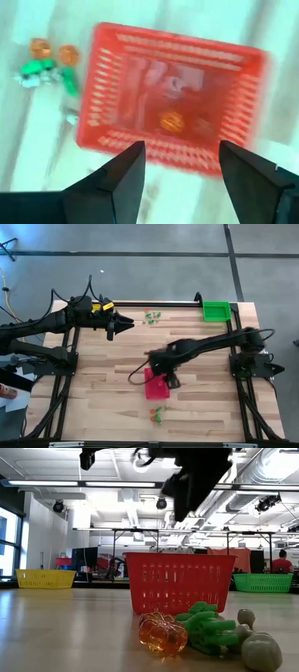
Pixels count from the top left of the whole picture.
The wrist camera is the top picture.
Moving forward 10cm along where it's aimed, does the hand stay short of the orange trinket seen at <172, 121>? yes
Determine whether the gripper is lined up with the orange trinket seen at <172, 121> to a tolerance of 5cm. yes
